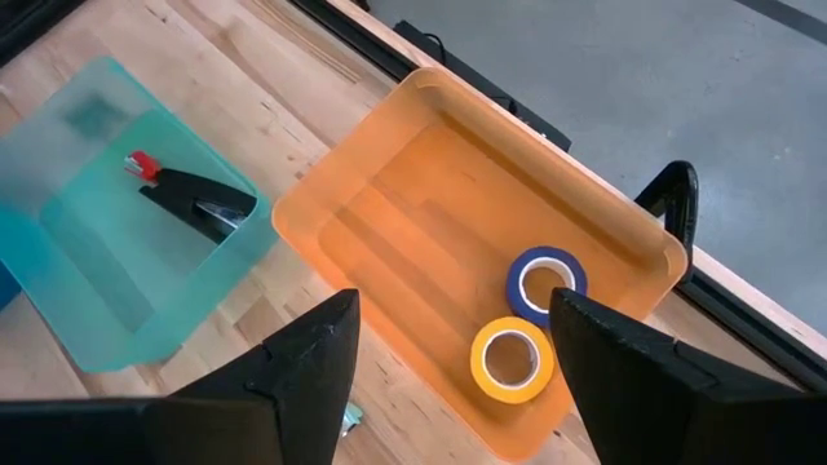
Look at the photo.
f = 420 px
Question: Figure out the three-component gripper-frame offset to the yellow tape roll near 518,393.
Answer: 6.0 centimetres right, 15.8 centimetres down, 14.6 centimetres forward

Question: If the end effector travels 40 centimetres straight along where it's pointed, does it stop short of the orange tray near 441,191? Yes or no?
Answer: no

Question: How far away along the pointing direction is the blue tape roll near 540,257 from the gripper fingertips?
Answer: ~20.9 centimetres

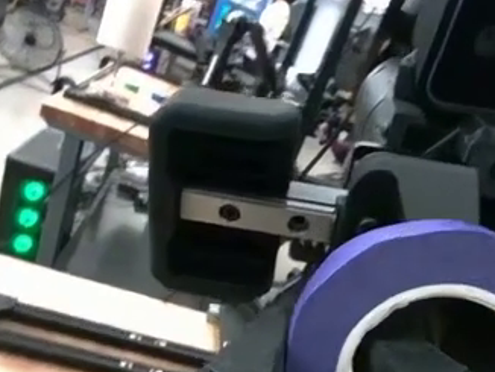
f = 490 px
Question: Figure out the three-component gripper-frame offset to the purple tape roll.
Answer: 1.5 centimetres right, 2.4 centimetres up, 1.6 centimetres back

